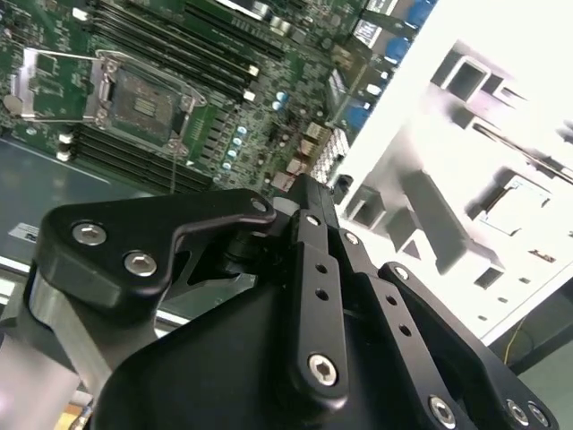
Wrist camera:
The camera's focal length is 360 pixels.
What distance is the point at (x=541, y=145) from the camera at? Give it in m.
I'd say 0.352m.

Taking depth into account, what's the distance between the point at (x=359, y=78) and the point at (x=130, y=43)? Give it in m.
roughly 0.213m

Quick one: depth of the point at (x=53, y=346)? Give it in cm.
Estimated at 8.0cm.

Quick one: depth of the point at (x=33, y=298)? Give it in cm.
Its depth is about 7.6cm.

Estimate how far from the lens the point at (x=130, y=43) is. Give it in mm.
Around 306mm.

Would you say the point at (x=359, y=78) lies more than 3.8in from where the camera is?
yes

